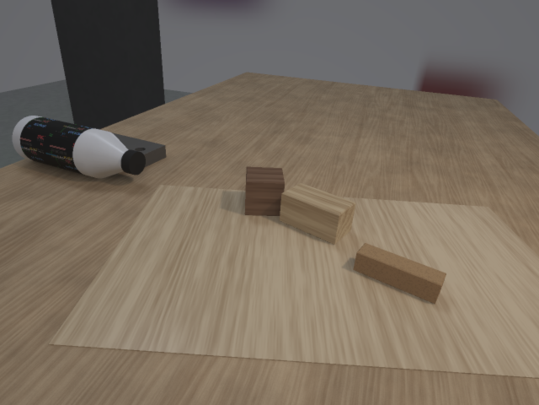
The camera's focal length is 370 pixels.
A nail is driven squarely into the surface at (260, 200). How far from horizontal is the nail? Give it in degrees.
0°.

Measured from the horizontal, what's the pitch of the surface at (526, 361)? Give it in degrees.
0°.

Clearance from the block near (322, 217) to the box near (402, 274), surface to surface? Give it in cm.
3.2cm.

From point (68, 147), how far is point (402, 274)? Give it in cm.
41.3cm.

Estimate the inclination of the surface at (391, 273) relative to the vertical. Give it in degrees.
0°.

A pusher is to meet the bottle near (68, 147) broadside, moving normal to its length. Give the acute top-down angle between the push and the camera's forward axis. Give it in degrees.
23°.

